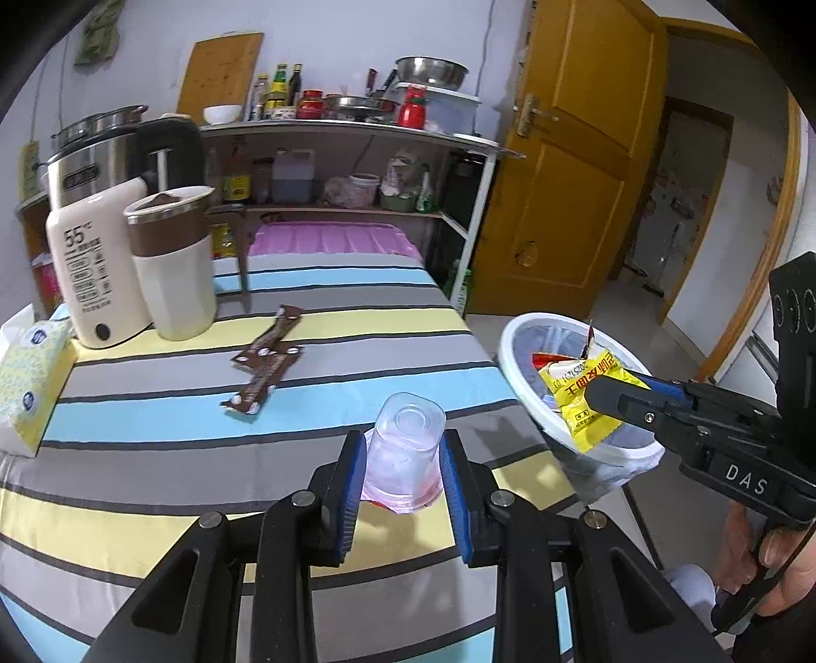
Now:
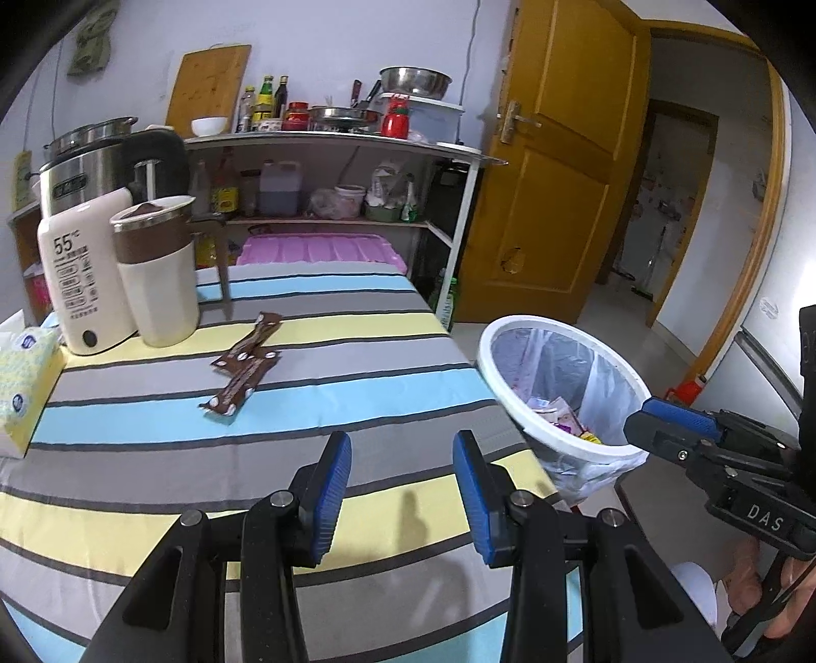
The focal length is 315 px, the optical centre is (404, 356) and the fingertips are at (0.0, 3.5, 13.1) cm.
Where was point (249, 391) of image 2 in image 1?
[272, 388]
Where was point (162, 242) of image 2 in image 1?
[179, 234]
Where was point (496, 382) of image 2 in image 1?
[518, 381]
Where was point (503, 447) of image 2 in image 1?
[523, 448]
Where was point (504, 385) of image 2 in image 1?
[524, 384]
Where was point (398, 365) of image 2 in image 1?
[422, 363]
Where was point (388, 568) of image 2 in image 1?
[412, 569]
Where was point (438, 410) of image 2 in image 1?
[462, 409]
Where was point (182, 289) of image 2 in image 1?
[199, 282]
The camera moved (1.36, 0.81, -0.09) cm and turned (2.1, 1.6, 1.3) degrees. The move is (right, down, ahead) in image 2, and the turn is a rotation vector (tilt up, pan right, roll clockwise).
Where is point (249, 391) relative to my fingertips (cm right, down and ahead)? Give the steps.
Same point in image 1: (272, 388)
Lens distortion: too large to triangulate
Depth ≈ 22.8 cm
Right of the camera ≈ -12.3 cm
Down from the camera ≈ 2.8 cm
Offset = (right, down, depth) - fingertips = (-12.3, 2.8, 22.8) - (0.0, 3.5, 13.1) = (-12.3, -0.7, 9.7) cm
Between the fingers? no
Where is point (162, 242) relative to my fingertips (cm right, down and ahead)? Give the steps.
Same point in image 1: (179, 234)
Lens distortion: too large to triangulate
Depth ≈ 19.6 cm
Right of the camera ≈ -20.7 cm
Down from the camera ≈ -9.7 cm
Offset = (right, down, depth) - fingertips = (-20.7, -9.7, 19.6) - (0.0, 3.5, 13.1) = (-20.7, -13.2, 6.5) cm
Between the fingers? no
